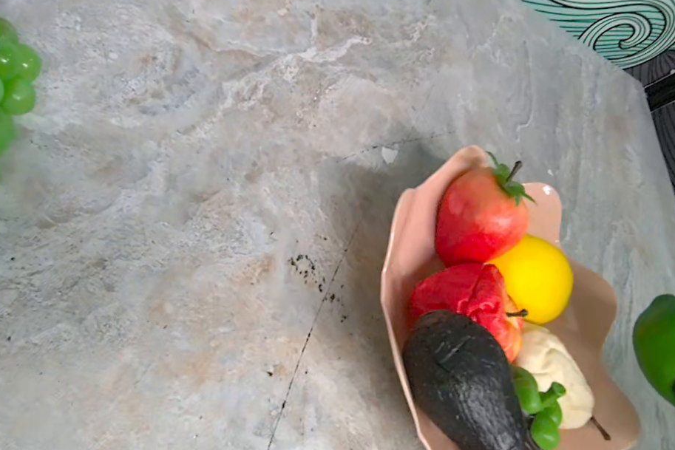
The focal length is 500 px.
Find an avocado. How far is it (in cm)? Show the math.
Pixel: (457, 366)
Edges: (426, 414), (512, 381)
Apparent span = √((512 - 426)² + (414 - 381)²) = 92 px
Physical span ≈ 5.0 cm
Distance from the camera = focal length × physical span / apparent span = 500 × 5.0 / 92 = 27.2 cm
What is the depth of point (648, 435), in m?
0.498
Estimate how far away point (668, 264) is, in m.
0.648
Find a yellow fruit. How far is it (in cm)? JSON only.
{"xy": [536, 267], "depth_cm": 36.7}
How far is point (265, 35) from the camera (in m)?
0.396
